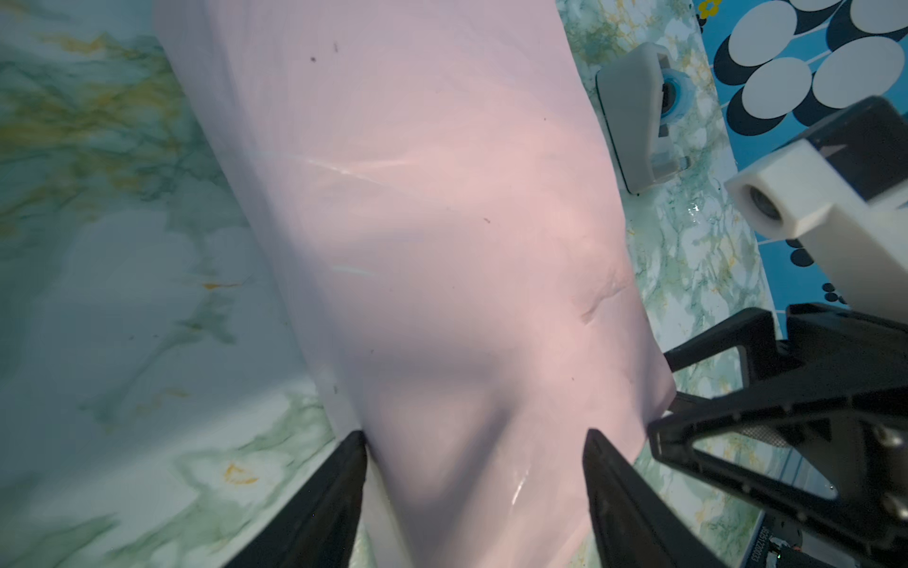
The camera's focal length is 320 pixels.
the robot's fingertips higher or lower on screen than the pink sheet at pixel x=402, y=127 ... lower
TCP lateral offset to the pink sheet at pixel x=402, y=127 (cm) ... 1.9 to the left
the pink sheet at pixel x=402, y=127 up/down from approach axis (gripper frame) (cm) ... 8.0 up
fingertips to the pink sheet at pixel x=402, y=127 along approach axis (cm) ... 3.5
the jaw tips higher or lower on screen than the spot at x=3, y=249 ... lower
